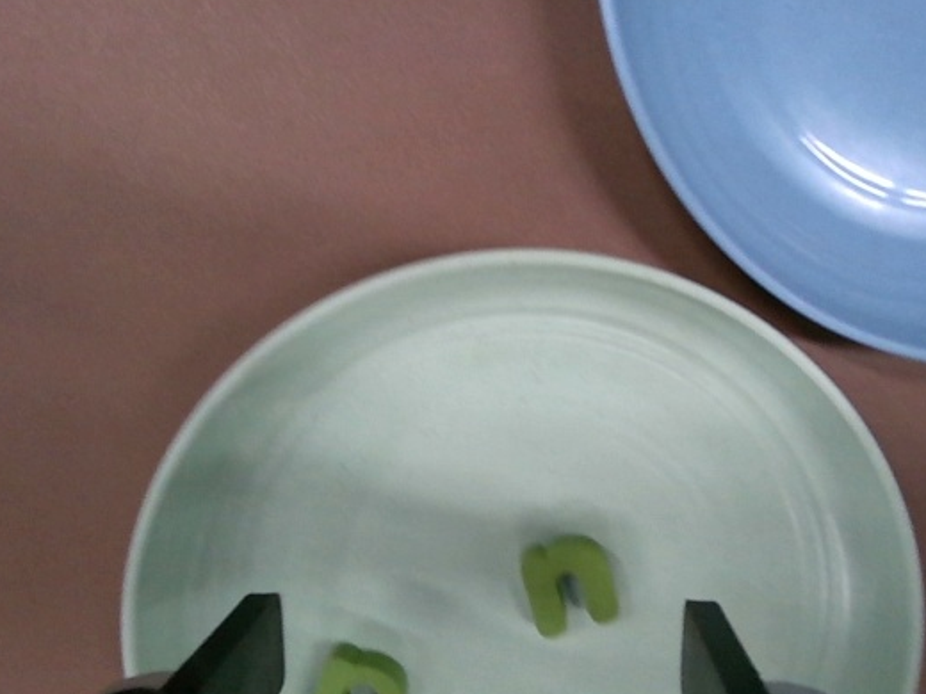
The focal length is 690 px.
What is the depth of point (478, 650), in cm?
19.4
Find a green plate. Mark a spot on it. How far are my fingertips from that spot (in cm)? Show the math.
Where the fingertips would meet: pixel (484, 633), depth ≈ 16.4 cm
Green plate: pixel (805, 456), depth ≈ 17.8 cm
Ahead = object depth − fingertip depth = 17.8 − 16.4 = 1.4 cm
Right of the fingertips ≈ 8.2 cm
Down from the fingertips ≈ -4.1 cm
Total distance = √(ahead² + right² + down²) = √(1.4² + 8.2² + (-4.1)²) = 9.3 cm
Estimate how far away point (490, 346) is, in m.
0.178
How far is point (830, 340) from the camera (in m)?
0.188
